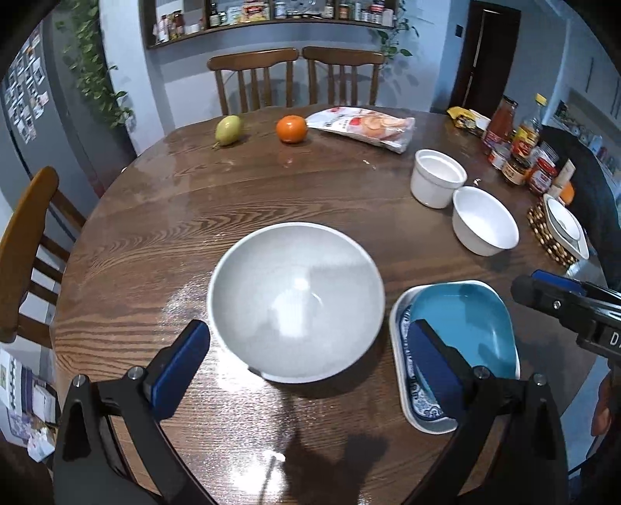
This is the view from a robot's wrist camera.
Q: What's the depth of the surface at (x=418, y=431) in this frame? Measure in m. Just the number.
A: 0.158
Q: Can you tell how far the surface at (x=297, y=172) is from the camera? Measure in m. Just the number.
A: 0.368
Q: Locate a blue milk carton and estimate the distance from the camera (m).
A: Not found.
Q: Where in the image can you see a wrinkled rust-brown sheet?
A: Can't see any wrinkled rust-brown sheet.
Q: Find a grey bowl. Give the pixel, then the depth in m.
A: (x=296, y=306), 0.234 metres
